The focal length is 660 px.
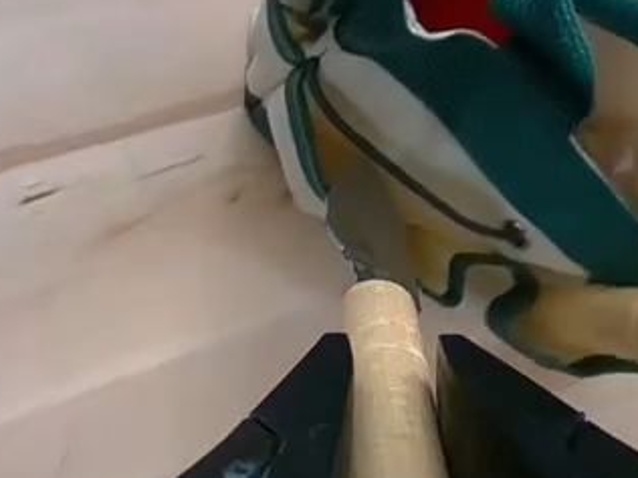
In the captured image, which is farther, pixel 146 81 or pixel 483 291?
pixel 146 81

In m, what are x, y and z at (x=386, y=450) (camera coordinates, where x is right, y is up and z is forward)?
(0.009, -0.028, 0.084)

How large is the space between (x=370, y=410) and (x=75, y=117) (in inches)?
7.71

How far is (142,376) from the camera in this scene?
0.259 meters

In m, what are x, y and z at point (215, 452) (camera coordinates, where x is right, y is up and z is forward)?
(-0.011, -0.022, 0.066)

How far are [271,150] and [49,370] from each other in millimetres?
122

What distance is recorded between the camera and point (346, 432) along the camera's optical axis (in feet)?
0.264

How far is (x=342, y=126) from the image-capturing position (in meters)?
0.175

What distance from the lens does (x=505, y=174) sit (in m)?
0.159

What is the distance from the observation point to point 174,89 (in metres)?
0.257

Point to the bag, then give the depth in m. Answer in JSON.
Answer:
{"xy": [566, 154], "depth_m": 0.155}

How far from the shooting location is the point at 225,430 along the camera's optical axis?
0.890 feet

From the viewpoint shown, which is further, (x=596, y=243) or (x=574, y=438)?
(x=596, y=243)

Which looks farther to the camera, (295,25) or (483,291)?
(483,291)

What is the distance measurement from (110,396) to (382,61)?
17.5 centimetres

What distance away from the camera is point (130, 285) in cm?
25.5

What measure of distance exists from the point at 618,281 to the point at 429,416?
3.92 inches

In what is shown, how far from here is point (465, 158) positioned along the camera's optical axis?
0.161 m
